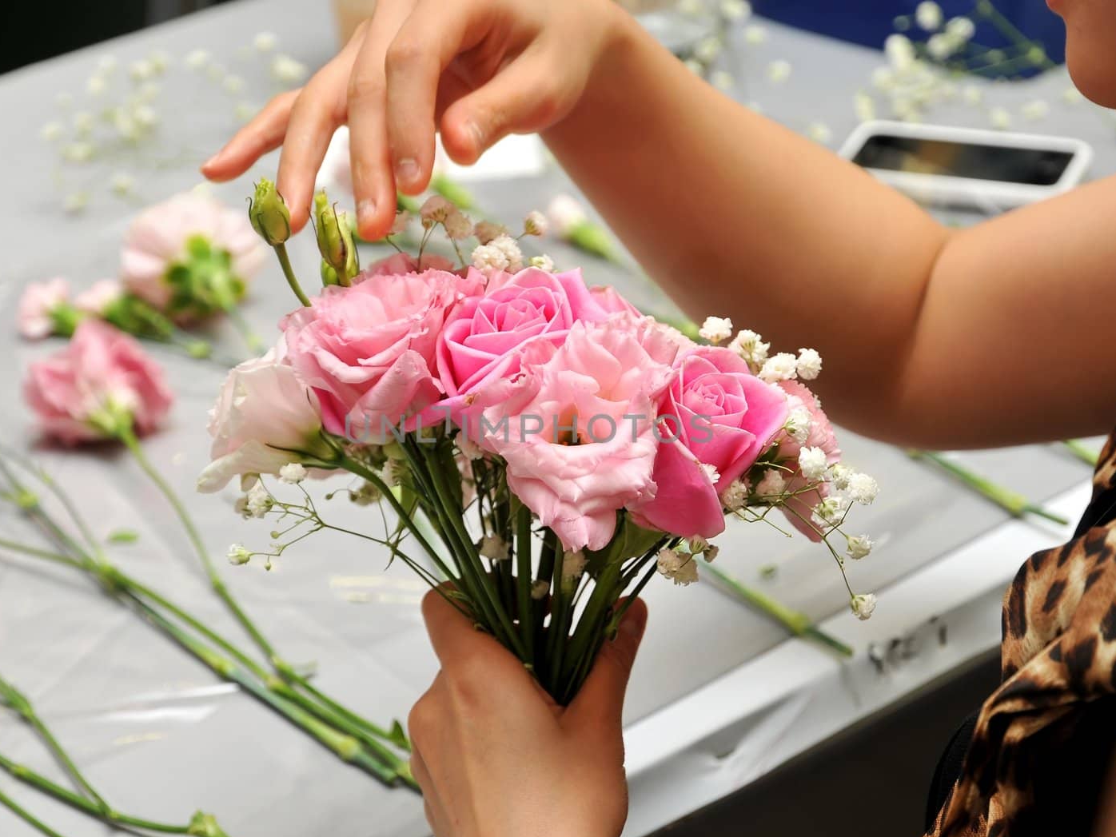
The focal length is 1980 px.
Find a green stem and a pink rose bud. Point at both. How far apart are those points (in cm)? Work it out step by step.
Green stem: at (12, 699), depth ≈ 80.3 cm
Pink rose bud: at (97, 388), depth ≈ 92.9 cm
Difference across the image ≈ 12.9 cm
Depth difference = 92.9 − 80.3 = 12.6 cm
Distance = √(difference across the image² + depth difference²) = √(12.9² + 12.6²) = 18.0 cm
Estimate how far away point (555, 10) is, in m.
0.74
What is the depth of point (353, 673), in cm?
81.6
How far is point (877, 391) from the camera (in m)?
0.85
